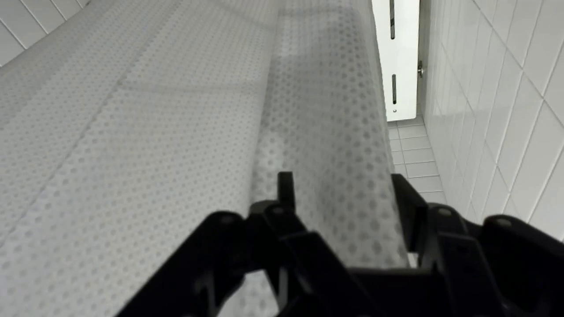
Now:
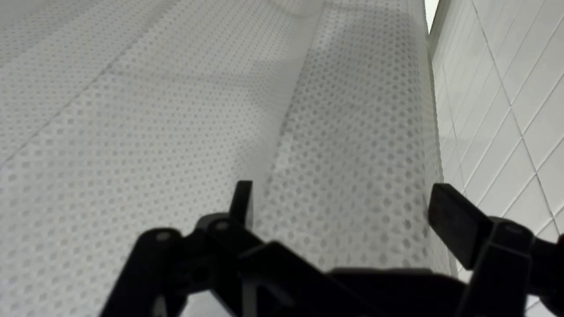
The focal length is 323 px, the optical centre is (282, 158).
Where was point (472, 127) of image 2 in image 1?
[487, 99]
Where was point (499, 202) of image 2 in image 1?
[537, 172]
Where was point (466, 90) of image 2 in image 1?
[471, 63]
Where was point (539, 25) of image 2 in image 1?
out of view
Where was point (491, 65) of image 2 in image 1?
[490, 31]
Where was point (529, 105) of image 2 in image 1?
[542, 64]
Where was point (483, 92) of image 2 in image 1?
[489, 61]
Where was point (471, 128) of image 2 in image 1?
[486, 100]
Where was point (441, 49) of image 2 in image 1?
[435, 27]
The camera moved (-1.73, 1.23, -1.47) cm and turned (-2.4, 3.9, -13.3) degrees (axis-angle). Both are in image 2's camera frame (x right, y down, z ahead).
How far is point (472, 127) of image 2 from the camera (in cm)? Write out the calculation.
Match in image 1: (487, 99)
Lens distortion: small
With the camera's turn undone = (487, 99) rotated by (2.4, -3.9, 13.3) degrees = (468, 132)
Shift in y = 132 − 127 = 5 px, too small to triangulate
Depth ≈ 71.5 cm
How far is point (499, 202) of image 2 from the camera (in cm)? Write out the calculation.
Match in image 1: (537, 172)
Lens distortion: small
With the camera's turn undone = (537, 172) rotated by (2.4, -3.9, 13.3) degrees = (494, 211)
Shift in y = 211 − 202 = 9 px, too small to triangulate
Depth ≈ 54.2 cm
